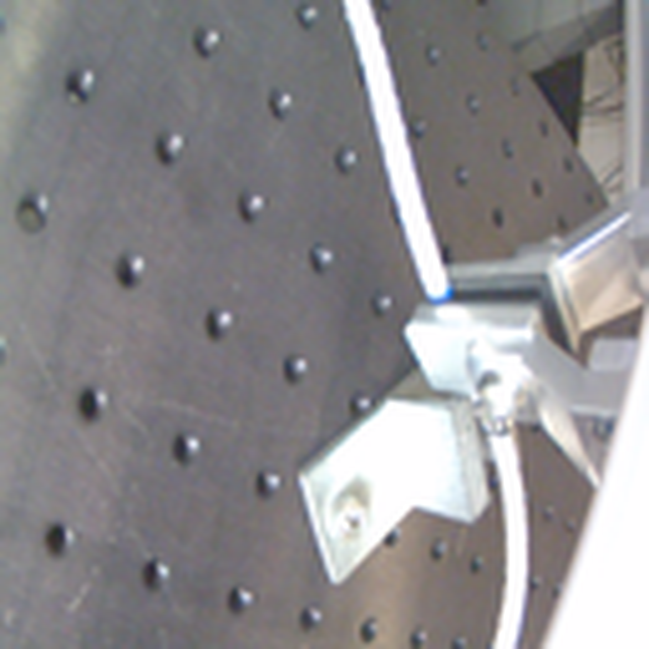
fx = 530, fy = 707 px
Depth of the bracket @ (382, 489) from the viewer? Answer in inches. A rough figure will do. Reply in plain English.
The bracket @ (382, 489) has a depth from the camera of 6 inches.
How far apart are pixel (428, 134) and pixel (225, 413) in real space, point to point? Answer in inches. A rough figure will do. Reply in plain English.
The vector from pixel (428, 134) to pixel (225, 413) has a length of 4 inches.
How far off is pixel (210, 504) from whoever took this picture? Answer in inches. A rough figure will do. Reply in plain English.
The estimated depth of pixel (210, 504) from the camera is 5 inches.
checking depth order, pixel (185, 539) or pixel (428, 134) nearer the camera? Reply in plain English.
Looking at pixel (185, 539) and pixel (428, 134), what sits nearer the lens is pixel (185, 539).
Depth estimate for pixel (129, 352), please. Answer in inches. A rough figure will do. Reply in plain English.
The estimated depth of pixel (129, 352) from the camera is 5 inches.
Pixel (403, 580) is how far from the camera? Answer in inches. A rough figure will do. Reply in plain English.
Along the camera's viewing axis, pixel (403, 580) is 7 inches out.
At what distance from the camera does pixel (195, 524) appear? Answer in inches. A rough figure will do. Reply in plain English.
The camera sees pixel (195, 524) at a depth of 5 inches.
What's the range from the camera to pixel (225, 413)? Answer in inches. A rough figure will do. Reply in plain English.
Looking through the camera, pixel (225, 413) is about 5 inches away.
